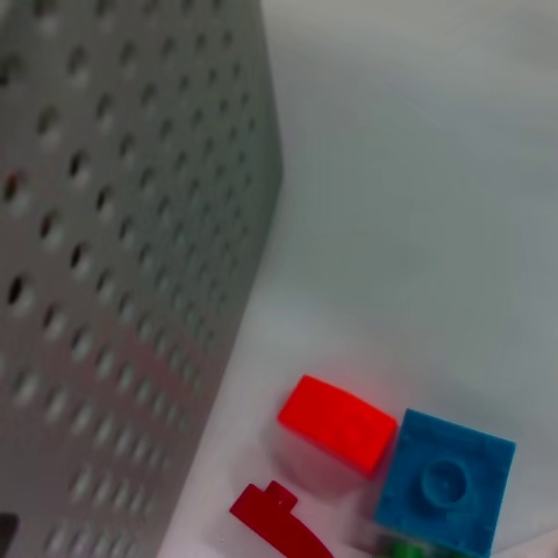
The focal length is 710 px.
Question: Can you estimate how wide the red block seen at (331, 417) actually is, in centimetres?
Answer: 1.7 cm

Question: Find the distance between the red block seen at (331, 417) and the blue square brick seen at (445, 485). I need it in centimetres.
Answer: 3.6 cm

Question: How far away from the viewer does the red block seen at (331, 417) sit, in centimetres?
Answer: 19.6 cm

